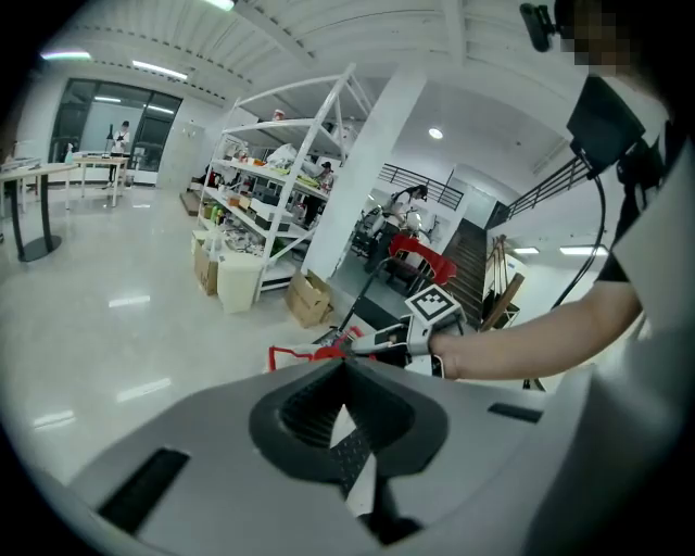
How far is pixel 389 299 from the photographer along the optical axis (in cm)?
197.8

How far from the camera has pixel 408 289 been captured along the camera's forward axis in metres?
2.633

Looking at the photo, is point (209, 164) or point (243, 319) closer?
point (243, 319)

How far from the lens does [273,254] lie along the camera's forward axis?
1.459m

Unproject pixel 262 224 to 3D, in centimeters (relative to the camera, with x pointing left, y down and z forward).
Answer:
(61.9, -41.1, 112.0)

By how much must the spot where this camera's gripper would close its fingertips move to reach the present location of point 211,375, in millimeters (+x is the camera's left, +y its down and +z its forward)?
(751, 482, 573)

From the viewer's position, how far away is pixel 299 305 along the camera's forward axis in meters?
1.356

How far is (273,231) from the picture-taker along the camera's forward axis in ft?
3.613

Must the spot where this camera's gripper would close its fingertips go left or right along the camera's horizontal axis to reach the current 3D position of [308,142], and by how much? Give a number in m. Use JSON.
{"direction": "left", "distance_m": 0.243}

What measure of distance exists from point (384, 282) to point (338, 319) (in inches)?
46.82

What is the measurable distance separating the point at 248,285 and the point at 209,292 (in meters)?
0.412

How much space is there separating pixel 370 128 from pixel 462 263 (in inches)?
154.08

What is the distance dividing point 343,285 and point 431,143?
7.423 metres

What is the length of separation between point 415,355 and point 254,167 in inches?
65.00

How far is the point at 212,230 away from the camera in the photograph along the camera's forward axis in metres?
1.678

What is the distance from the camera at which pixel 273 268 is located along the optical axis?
5.004 feet

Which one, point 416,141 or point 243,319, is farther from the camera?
point 416,141

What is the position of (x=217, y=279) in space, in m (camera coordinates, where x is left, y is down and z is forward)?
(0.917, 0.004, 1.011)

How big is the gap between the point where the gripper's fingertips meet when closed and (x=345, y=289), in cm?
155.9

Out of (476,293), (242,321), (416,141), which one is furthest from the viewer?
(416,141)

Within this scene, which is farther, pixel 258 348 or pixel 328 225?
pixel 328 225

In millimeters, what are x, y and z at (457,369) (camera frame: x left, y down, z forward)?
(-156, 126, 184)

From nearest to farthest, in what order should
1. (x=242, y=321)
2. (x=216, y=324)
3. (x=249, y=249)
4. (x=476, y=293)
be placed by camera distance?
(x=216, y=324) < (x=242, y=321) < (x=249, y=249) < (x=476, y=293)

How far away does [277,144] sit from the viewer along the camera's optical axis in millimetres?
1587

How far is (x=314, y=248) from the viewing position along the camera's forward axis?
147.9 centimetres

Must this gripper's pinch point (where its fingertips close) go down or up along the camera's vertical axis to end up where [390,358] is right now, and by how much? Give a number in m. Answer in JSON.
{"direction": "down", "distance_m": 0.081}

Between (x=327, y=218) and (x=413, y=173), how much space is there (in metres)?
6.908
